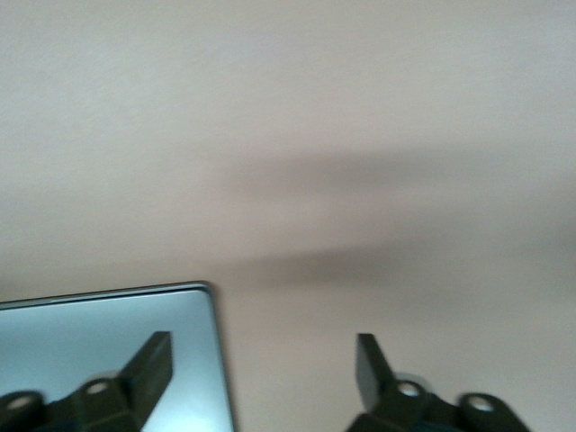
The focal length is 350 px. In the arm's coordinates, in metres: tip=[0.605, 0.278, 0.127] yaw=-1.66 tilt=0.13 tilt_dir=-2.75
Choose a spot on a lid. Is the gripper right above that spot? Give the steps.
Lid: pixel (99, 334)
Spot straight below the gripper: (266, 254)
Gap right in the picture ≈ -0.141 m
Gap up in the picture ≈ -0.063 m
Picture right, in the arm's axes = (cos(yaw), sin(yaw)) = (cos(-1.66), sin(-1.66)) = (-0.089, -0.996)
Picture up, in the arm's axes = (-sin(yaw), cos(yaw)) = (0.996, -0.089)
Move = gap right × picture right + gap up × picture up = -0.141 × (-0.089, -0.996) + (-0.063) × (0.996, -0.089) = (-0.050, 0.146) m
Target = tip + move = (0.605, 0.278) + (-0.050, 0.146) = (0.555, 0.424) m
Distance to move = √((-0.050)² + 0.146²) = 0.154 m
Lined up (within 0.02 m)? 0.154 ≥ 0.02, so no
